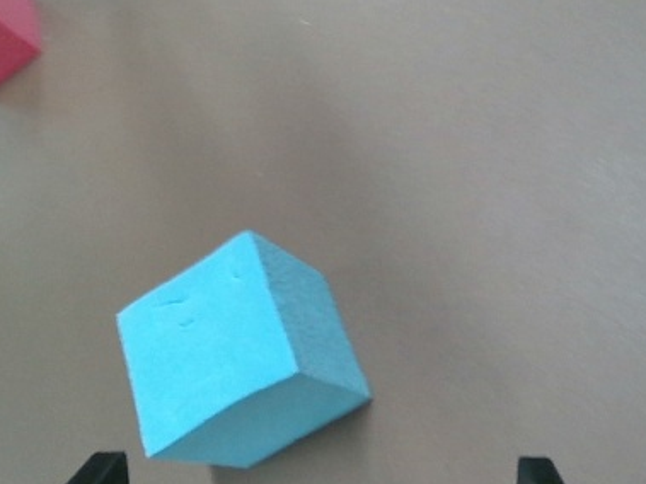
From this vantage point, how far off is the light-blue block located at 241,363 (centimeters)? 21.6 centimeters
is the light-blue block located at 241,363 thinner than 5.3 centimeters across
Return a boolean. false
